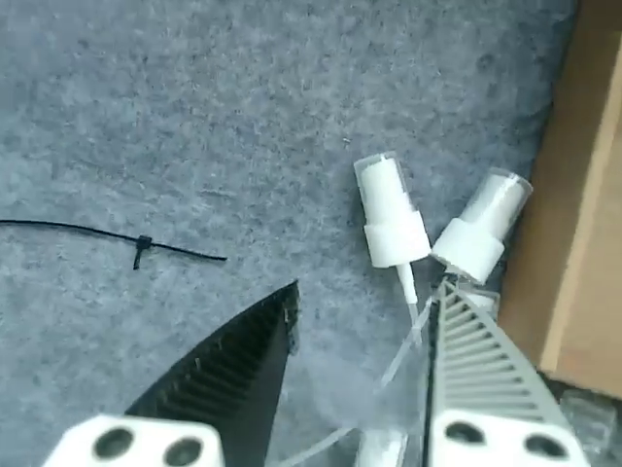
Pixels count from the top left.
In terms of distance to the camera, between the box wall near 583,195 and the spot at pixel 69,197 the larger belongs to the spot at pixel 69,197.
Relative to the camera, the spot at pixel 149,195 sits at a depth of 18 cm.
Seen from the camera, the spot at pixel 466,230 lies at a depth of 16 cm.
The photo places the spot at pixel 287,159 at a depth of 18 cm.
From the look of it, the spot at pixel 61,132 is 18 cm from the camera.
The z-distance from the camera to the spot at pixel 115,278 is 18 cm.
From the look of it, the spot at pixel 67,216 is 18 cm from the camera.
